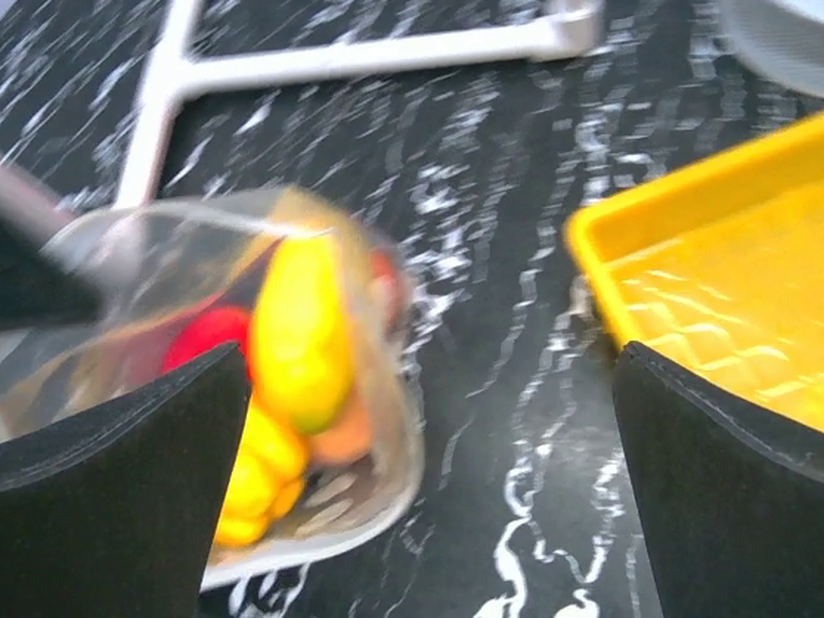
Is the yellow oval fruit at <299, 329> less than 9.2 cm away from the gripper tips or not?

nope

